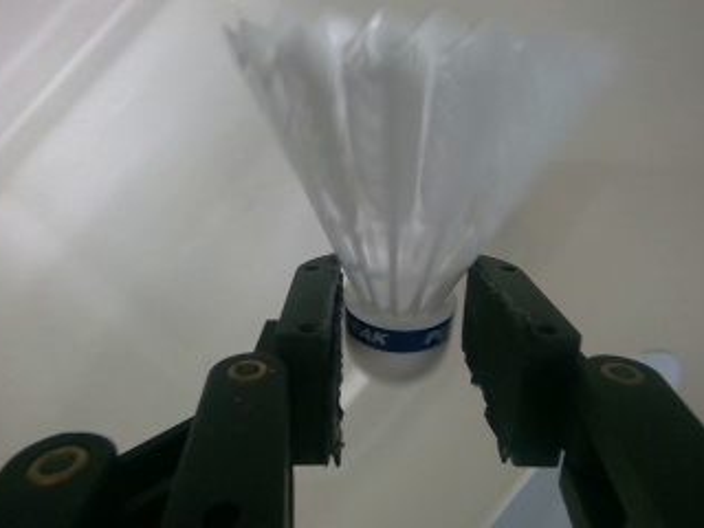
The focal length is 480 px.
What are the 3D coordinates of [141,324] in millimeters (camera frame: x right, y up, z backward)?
(-90, -26, -206)

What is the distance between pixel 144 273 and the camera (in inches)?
8.12

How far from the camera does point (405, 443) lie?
0.21 m

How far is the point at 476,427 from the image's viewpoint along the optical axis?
21.1 cm

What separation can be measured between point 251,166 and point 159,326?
0.08 m

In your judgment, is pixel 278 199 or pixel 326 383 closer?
pixel 326 383

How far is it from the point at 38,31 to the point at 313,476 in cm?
22.3

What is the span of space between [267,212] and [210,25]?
0.09 m

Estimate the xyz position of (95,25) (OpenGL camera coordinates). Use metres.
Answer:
(-0.111, 0.104, -0.207)

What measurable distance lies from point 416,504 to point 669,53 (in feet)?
0.78

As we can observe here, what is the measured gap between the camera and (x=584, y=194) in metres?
0.21

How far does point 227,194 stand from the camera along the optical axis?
208 mm

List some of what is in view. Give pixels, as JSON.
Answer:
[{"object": "white feathered shuttlecock", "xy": [408, 207]}]

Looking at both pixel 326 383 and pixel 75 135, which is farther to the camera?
pixel 75 135

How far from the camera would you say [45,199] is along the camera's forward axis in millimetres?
206

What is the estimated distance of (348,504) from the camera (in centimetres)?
20.9

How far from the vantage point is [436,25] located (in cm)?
20.9
